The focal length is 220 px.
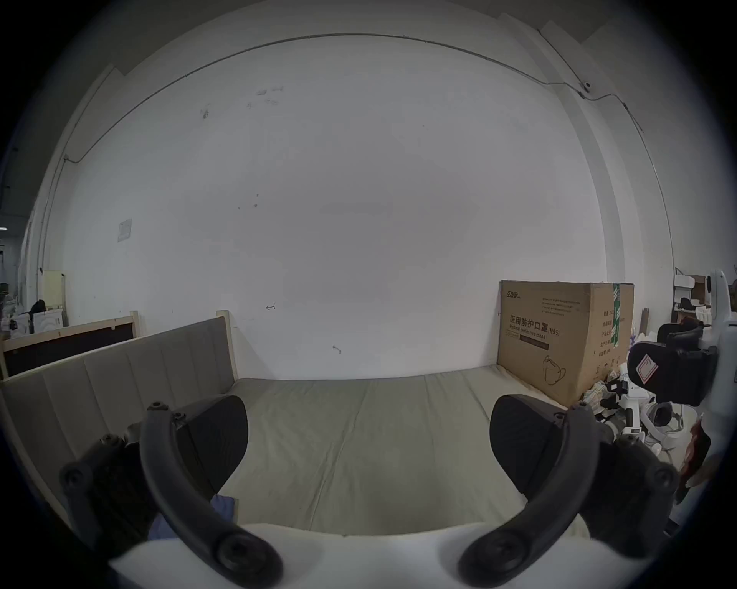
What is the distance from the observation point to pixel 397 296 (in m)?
1.06

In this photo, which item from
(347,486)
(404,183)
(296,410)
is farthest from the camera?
(404,183)

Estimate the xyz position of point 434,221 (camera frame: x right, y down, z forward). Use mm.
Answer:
(336, -383, 1050)

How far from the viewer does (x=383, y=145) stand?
3.306 ft

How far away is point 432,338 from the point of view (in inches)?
42.79

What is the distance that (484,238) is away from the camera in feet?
3.52

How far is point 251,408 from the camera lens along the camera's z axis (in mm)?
738

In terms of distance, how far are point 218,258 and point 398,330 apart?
1.03 meters

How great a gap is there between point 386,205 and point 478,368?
3.305 feet

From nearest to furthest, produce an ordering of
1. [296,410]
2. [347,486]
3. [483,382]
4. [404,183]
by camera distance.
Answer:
1. [347,486]
2. [296,410]
3. [483,382]
4. [404,183]

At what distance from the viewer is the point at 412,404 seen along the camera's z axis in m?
0.79

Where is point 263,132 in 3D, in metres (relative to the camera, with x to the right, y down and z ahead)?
(-0.619, -0.962, 0.953)

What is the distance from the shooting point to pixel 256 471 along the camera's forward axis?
410 mm

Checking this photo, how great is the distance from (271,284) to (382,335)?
61.0 cm

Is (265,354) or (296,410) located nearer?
(296,410)

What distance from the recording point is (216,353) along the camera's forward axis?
845 mm

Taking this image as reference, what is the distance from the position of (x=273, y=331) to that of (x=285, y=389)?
0.980 feet

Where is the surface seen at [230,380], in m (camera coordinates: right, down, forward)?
(-0.715, 0.443, 0.930)

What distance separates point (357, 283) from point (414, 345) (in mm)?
428

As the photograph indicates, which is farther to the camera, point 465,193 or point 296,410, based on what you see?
point 465,193

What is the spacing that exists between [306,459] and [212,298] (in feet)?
3.16

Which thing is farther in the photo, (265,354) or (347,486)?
(265,354)

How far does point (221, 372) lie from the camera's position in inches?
33.98
